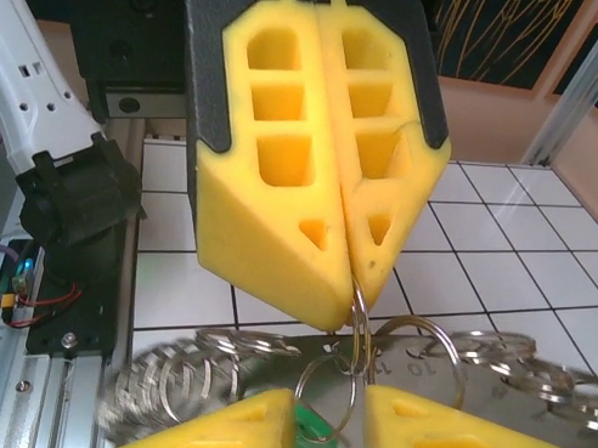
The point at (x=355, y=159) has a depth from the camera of 9.1cm.
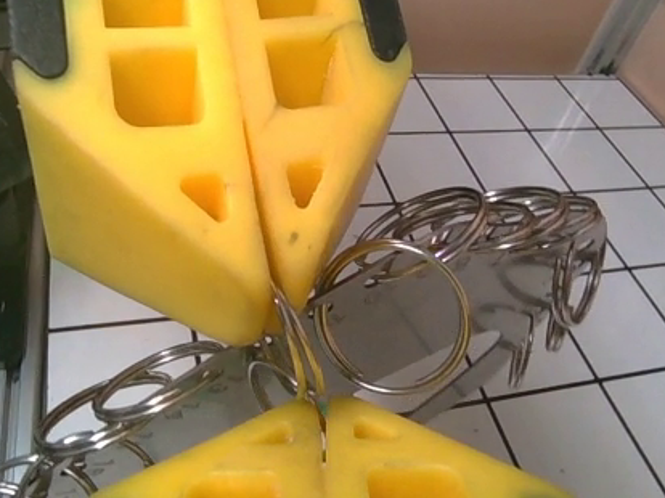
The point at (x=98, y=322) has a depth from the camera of 44.5cm.
